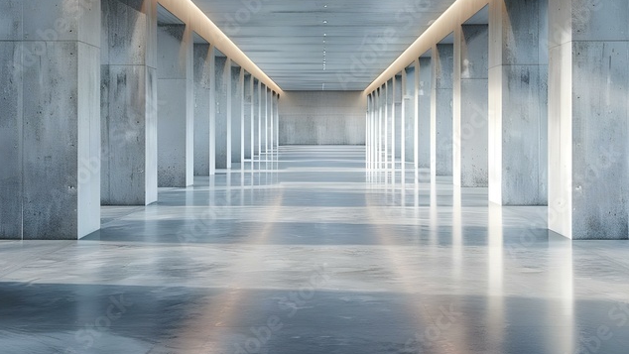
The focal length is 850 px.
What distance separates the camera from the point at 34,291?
31.6 feet

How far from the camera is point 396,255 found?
40.1 feet

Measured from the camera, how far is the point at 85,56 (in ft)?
48.0

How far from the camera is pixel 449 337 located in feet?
24.1

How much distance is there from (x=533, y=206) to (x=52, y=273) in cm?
1265

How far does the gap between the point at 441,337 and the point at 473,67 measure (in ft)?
62.5

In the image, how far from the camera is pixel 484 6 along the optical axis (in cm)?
2172

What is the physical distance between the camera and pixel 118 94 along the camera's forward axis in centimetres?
1990

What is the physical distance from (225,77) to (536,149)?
19.8 meters

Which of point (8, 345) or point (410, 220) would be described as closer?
point (8, 345)

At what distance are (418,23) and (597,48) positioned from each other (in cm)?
1614

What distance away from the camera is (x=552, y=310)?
8.51m

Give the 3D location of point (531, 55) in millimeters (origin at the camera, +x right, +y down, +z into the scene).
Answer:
(5145, -2895, 19980)

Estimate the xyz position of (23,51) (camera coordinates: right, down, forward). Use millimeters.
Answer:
(-4866, -2108, 14178)

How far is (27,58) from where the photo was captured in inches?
558

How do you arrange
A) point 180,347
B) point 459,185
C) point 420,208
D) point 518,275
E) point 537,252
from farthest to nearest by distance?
point 459,185 → point 420,208 → point 537,252 → point 518,275 → point 180,347

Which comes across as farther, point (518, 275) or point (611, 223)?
point (611, 223)

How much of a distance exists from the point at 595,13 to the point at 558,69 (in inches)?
51.2

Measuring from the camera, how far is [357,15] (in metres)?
27.7

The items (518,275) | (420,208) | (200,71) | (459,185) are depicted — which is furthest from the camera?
(200,71)

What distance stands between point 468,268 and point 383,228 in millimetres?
4457

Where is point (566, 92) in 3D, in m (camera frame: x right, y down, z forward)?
(4.39, -1.47, 14.65)

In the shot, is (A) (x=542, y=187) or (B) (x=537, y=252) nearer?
(B) (x=537, y=252)
